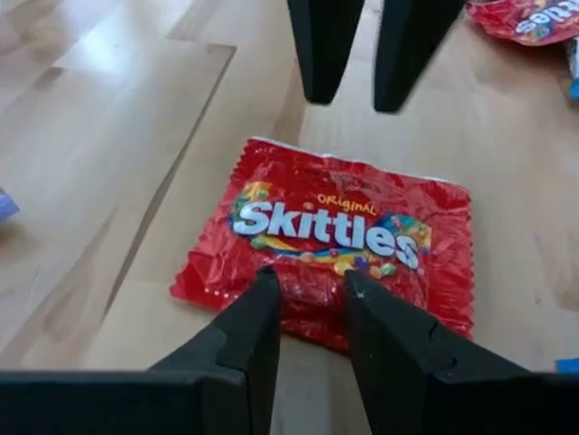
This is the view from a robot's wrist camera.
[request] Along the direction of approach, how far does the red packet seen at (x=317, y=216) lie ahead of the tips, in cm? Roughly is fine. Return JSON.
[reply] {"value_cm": 2}
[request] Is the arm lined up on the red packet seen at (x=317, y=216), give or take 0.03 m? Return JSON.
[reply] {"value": true}
